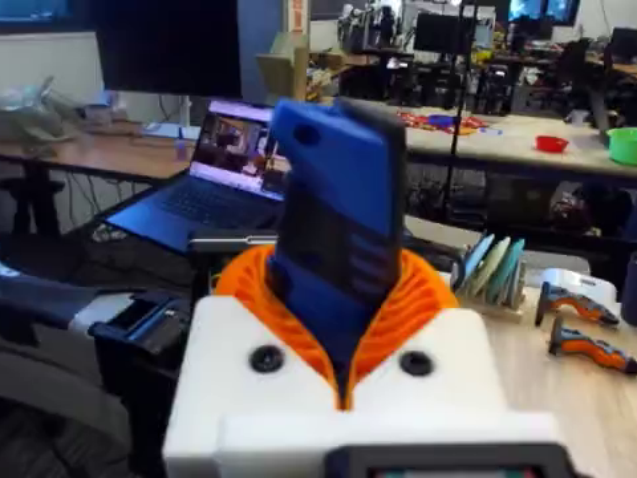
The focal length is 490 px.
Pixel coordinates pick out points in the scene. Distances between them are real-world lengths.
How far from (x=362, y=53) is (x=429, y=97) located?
95.7cm

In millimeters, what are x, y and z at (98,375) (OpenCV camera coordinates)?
(-163, 101, 367)

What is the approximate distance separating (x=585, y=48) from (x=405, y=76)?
242.9cm

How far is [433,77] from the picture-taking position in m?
4.258

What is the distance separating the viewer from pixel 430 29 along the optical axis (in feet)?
15.131

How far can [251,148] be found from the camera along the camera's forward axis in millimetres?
1063

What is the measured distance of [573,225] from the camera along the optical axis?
8.205 ft

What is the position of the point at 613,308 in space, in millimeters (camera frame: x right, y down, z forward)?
(486, 115, 785)

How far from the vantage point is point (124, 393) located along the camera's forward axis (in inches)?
14.16

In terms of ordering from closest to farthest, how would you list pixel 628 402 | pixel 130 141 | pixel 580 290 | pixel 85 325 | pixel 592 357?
pixel 85 325, pixel 628 402, pixel 592 357, pixel 580 290, pixel 130 141

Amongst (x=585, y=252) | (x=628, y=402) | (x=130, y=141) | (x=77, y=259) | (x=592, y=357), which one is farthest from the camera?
(x=585, y=252)

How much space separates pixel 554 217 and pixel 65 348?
2.619 meters

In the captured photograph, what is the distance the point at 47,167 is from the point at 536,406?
152.7 cm

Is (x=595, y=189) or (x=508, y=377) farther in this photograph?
(x=595, y=189)

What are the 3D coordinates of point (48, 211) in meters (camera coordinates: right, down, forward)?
(-1.042, -0.106, 1.906)

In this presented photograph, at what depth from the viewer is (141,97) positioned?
224.2cm

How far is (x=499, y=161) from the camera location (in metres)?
2.089

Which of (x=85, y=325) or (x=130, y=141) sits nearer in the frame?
(x=85, y=325)

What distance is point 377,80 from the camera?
4307 millimetres

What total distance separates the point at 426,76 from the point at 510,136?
2.080 m

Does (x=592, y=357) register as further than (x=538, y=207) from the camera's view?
No

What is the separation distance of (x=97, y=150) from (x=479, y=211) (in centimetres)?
203.3

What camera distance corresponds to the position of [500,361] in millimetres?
663
